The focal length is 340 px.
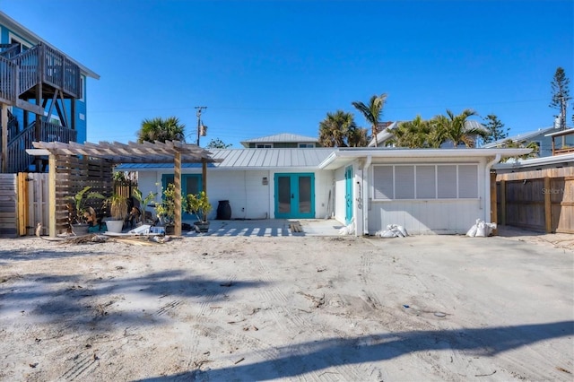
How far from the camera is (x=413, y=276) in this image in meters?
5.62

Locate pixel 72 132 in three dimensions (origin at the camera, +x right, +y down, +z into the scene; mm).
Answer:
(-8740, -2390, 13953)

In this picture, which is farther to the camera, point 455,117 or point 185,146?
point 455,117

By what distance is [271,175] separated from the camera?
15.0m

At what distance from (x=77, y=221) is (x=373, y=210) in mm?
8876

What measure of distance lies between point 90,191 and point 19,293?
25.6ft

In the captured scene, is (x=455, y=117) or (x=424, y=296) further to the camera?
(x=455, y=117)

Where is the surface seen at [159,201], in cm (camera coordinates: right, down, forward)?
(-552, 45, 1481)

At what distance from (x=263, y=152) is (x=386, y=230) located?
8768 millimetres

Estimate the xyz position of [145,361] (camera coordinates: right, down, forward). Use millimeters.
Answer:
(-1161, 1404, 2818)

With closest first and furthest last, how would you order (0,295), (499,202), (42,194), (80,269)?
(0,295) → (80,269) → (42,194) → (499,202)

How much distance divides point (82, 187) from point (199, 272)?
24.4ft

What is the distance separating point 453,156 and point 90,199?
1173 cm

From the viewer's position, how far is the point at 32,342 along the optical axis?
3170 mm

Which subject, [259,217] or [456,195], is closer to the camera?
[456,195]

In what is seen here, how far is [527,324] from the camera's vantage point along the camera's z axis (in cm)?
365

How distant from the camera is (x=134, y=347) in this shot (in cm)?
307

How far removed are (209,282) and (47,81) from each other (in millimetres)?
11727

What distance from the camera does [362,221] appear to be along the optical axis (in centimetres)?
1009

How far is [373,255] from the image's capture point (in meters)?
7.38

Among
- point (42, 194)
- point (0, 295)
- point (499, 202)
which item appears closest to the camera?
point (0, 295)

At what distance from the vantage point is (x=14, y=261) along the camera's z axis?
6.56 metres

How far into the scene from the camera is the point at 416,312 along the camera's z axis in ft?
13.2
